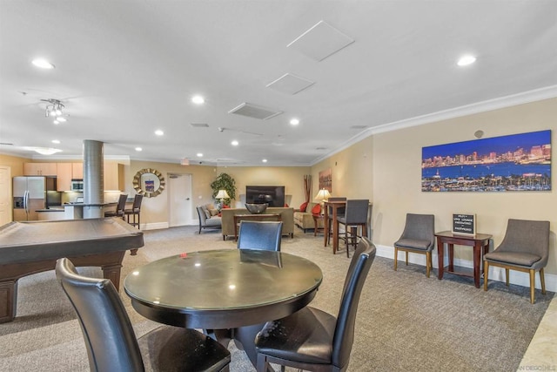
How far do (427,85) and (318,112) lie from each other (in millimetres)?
1501

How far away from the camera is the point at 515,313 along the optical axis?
2.64m

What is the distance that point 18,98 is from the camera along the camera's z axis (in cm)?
331

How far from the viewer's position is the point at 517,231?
10.8 feet

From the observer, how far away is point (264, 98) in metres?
3.45

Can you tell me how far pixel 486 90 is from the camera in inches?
127

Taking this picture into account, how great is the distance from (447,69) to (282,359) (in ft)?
9.79

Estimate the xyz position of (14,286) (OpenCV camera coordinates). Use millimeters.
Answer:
(-2595, 983, 2580)

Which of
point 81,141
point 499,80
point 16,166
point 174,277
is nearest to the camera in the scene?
point 174,277

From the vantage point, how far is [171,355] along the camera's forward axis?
1.27 metres

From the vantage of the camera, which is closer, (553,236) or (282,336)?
(282,336)

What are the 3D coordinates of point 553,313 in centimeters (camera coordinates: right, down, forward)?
(272, 125, 259)

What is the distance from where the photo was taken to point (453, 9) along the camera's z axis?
179 centimetres

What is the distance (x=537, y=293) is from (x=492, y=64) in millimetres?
2709

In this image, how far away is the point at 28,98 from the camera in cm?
335

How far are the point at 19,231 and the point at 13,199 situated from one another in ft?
18.9

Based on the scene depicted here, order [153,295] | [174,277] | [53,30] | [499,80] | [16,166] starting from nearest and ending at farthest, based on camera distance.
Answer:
[153,295]
[174,277]
[53,30]
[499,80]
[16,166]

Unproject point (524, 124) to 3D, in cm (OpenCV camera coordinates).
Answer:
(316, -79, 338)

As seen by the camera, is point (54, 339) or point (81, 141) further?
point (81, 141)

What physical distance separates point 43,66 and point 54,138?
168 inches

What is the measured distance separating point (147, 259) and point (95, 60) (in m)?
3.55

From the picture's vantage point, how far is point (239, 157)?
359 inches

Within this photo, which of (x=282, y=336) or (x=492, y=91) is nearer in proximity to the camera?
(x=282, y=336)
